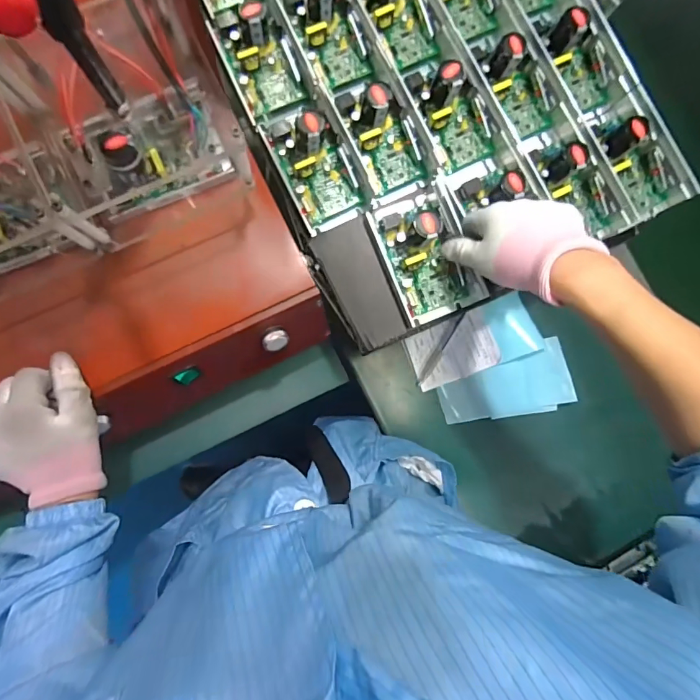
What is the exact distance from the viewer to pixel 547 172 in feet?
1.491

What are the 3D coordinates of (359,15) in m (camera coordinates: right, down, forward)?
(0.010, -0.346, 0.432)

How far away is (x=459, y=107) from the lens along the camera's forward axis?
470 mm

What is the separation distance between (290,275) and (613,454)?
19.84 inches

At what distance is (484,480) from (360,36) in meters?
0.565

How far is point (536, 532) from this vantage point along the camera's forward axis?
0.604 m

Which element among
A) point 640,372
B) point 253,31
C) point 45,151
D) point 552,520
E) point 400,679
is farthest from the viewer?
point 552,520

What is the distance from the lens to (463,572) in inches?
8.59

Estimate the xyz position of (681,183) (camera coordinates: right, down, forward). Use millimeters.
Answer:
(349, -177, 464)

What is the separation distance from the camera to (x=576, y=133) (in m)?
0.461

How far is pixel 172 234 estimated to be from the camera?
43.0cm

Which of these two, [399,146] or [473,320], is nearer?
[399,146]

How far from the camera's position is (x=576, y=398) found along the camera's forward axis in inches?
24.01

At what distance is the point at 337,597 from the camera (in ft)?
0.704

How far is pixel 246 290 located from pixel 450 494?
0.308 m

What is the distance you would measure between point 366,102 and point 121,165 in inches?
9.65

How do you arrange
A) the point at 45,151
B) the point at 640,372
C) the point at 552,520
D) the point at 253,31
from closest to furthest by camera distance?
1. the point at 640,372
2. the point at 45,151
3. the point at 253,31
4. the point at 552,520

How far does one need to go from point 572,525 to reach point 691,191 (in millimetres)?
432

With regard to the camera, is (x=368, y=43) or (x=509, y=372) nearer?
(x=368, y=43)

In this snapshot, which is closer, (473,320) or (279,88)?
(279,88)

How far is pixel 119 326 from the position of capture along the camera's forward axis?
41.6 cm

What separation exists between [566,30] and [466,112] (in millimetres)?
128

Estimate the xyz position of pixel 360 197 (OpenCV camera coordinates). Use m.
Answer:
(0.011, -0.164, 0.455)
